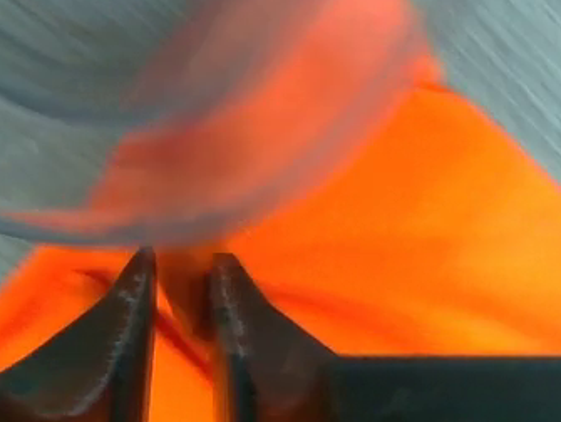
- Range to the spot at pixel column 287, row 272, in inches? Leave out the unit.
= 7.1
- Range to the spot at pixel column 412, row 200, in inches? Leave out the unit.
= 7.4
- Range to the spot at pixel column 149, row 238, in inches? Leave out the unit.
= 6.7
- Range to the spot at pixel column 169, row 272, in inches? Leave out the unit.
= 6.6
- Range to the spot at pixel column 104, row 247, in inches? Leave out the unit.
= 6.6
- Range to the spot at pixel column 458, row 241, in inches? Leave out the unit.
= 7.6
